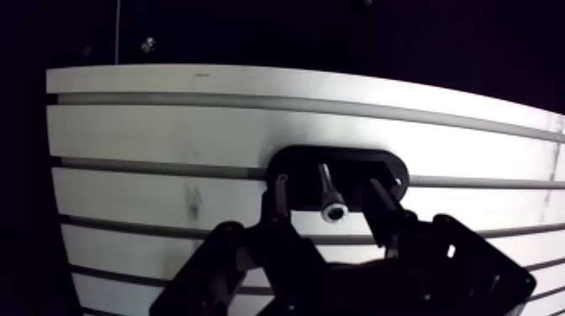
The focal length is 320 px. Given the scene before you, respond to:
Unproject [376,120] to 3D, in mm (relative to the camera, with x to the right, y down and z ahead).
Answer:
(75, -29, 219)

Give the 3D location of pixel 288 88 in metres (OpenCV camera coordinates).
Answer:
(0.012, -0.048, 0.212)

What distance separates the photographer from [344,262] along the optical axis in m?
0.247

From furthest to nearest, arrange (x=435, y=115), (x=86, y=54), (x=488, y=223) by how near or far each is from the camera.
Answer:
(x=488, y=223), (x=435, y=115), (x=86, y=54)

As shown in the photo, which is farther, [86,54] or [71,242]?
[71,242]

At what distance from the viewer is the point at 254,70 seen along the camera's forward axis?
0.683ft

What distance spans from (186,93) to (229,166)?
0.195 feet

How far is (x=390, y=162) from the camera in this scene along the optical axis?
21.8cm

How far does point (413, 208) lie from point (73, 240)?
284 millimetres

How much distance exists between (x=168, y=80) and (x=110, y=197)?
10.0cm

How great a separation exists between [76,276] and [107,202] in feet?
0.297

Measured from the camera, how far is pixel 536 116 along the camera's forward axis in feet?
0.729

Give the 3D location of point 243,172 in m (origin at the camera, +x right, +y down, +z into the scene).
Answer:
(-0.019, 0.008, 0.230)

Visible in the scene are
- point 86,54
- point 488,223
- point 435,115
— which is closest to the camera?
point 86,54

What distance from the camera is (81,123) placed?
0.212m

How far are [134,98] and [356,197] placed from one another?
173mm

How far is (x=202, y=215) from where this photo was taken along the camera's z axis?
0.760 ft

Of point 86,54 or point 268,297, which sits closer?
point 86,54

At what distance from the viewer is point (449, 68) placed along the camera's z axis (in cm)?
21.2

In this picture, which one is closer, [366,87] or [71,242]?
[366,87]

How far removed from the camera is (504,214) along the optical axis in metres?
0.243

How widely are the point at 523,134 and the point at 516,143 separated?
0.051ft

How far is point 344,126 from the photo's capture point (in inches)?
8.64
